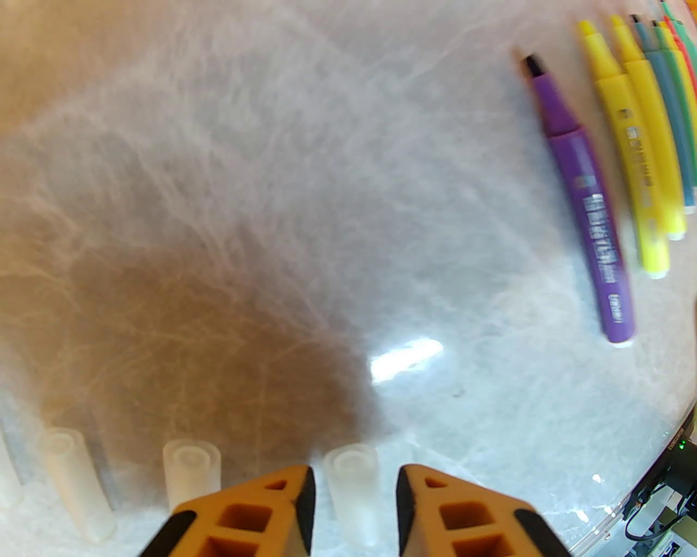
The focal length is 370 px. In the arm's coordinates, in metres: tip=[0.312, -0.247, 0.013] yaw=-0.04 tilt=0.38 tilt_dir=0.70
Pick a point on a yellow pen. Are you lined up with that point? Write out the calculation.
Yellow pen: at (623, 109)
Spot straight below the gripper: (321, 449)
Error right in the image ≈ 0.117 m
Error up in the image ≈ 0.117 m
Image right, in the arm's axes = (cos(yaw), sin(yaw)) = (cos(-0.04), sin(-0.04)) = (0.999, -0.040)
Image up, in the arm's axes = (-sin(yaw), cos(yaw)) = (0.040, 0.999)
Move = error right · image right + error up · image up = 0.117 · (0.999, -0.040) + 0.117 · (0.040, 0.999) = (0.122, 0.112) m
New position = tip + move = (0.312, -0.247) + (0.122, 0.112) = (0.434, -0.135) m
Length of the move = √(0.122² + 0.112²) = 0.166 m
Lined up (within 0.02 m)? 0.166 ≥ 0.02, so no
